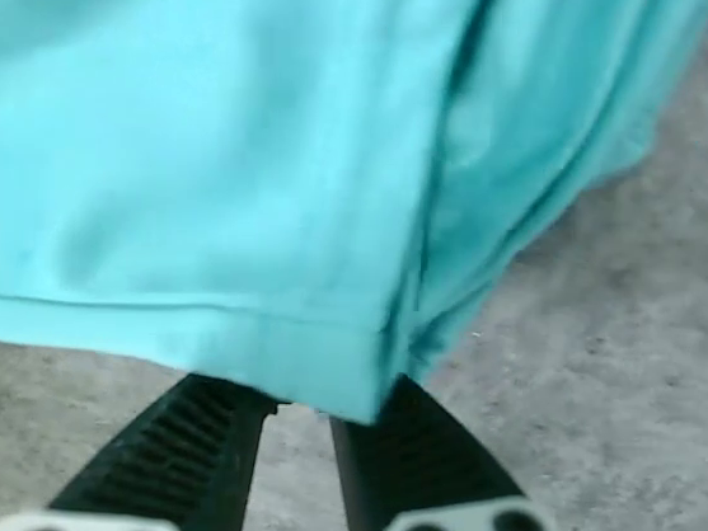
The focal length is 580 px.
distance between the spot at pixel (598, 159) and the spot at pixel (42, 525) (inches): 4.5
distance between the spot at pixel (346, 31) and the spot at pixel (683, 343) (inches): 4.5
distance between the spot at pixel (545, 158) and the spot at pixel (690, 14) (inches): 1.4
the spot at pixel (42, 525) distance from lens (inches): 2.9
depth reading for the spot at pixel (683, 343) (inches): 5.9
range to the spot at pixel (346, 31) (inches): 4.4
